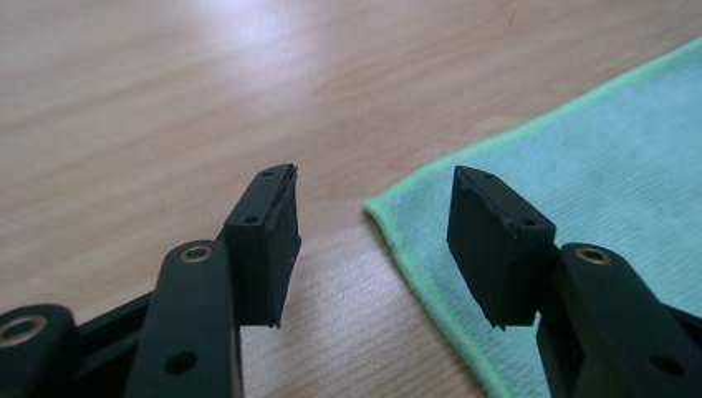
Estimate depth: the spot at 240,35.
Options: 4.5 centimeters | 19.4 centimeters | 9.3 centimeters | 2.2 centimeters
19.4 centimeters
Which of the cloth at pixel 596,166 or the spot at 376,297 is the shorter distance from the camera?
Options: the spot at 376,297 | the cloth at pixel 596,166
the spot at 376,297
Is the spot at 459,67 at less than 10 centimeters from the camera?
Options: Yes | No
No
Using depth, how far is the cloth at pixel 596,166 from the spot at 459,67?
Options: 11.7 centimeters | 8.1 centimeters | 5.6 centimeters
8.1 centimeters
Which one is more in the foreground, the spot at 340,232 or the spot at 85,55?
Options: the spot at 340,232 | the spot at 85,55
the spot at 340,232
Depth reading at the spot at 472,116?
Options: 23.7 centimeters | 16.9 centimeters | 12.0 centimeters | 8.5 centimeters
16.9 centimeters
